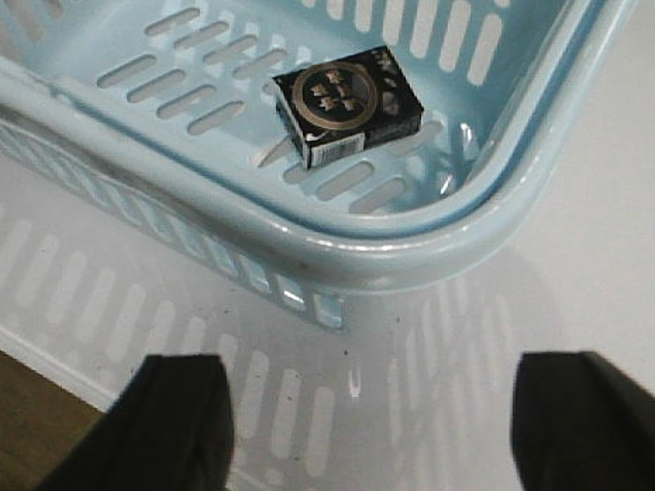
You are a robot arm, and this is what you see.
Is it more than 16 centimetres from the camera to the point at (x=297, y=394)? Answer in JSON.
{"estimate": true}

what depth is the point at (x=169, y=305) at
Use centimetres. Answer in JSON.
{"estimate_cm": 37.7}

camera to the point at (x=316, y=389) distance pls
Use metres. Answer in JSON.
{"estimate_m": 0.359}

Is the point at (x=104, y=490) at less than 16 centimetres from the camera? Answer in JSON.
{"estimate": true}

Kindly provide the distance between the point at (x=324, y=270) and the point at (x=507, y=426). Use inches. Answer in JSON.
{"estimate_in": 7.9}

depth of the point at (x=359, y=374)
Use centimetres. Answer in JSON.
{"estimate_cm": 36.2}

